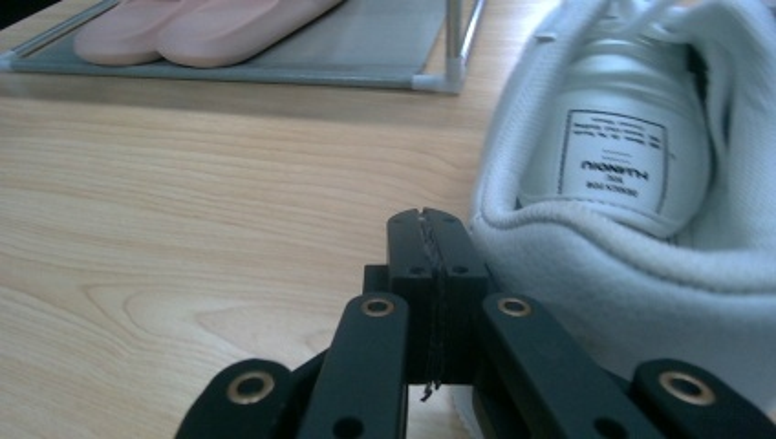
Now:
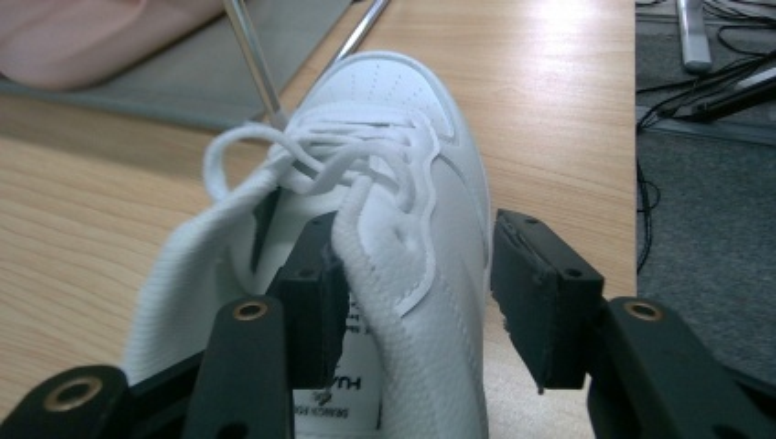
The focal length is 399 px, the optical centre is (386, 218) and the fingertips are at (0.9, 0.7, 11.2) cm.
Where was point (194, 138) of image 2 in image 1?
[358, 94]
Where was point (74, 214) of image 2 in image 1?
[271, 157]
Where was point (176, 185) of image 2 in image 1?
[363, 129]
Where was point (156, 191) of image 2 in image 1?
[344, 134]
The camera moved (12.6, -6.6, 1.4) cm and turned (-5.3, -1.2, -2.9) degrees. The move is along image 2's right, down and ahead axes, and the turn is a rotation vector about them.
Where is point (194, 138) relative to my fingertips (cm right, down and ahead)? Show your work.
Match in image 1: (358, 94)
Lens distortion: small
With the camera's turn undone = (358, 94) rotated by (5.3, 1.2, 2.9) degrees = (373, 51)
Shift in x = 373 − 194 = 179 px
Pixels from centre = 373 − 386 = -13 px
Depth = (focal length × move right − pixels from centre × move ahead) / shift = (399 × 12.6 − (-13) × 1.4) / 179 = (5027.4 − (-18.2)) / 179 = 5045.6 / 179 = 28.2 cm
Right of the camera = (x − centre x) × depth / focal length = (194 − 386) × 28.2 / 399 = -13.6 cm
Down from the camera = (y − centre y) × depth / focal length = (138 − 218) × 28.2 / 399 = -5.7 cm
Offset = (right, down, depth) − fingertips = (-13.6, -5.7, 28.2) − (0.9, 0.7, 11.2) = (-14.5, -6.4, 17.0) cm
Would closing now pinch that exact spot? no
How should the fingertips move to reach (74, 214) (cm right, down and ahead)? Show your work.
Match in image 1: (271, 157)
Lens distortion: small
With the camera's turn undone = (271, 157) rotated by (5.3, 1.2, 2.9) degrees = (282, 113)
Shift in x = 282 − 74 = 208 px
Pixels from centre = 282 − 386 = -104 px
Depth = (focal length × move right − pixels from centre × move ahead) / shift = (399 × 12.6 − (-104) × 1.4) / 208 = (5027.4 − (-145.6)) / 208 = 5173 / 208 = 24.9 cm
Right of the camera ≈ -19.7 cm
Down from the camera ≈ -0.2 cm
Offset = (right, down, depth) − fingertips = (-19.7, -0.2, 24.9) − (0.9, 0.7, 11.2) = (-20.6, -0.9, 13.7) cm
Would closing now pinch that exact spot? no
